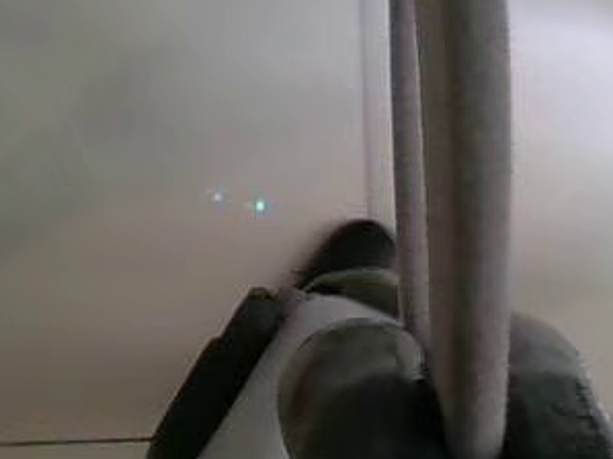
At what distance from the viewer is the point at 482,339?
0.063m

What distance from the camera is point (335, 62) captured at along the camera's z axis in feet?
1.921

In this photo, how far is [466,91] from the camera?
59 mm

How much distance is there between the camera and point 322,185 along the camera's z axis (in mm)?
602

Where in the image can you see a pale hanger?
(458, 101)

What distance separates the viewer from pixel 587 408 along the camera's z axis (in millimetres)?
67

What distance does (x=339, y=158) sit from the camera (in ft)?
1.962

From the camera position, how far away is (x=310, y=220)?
606 mm

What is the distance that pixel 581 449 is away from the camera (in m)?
0.061
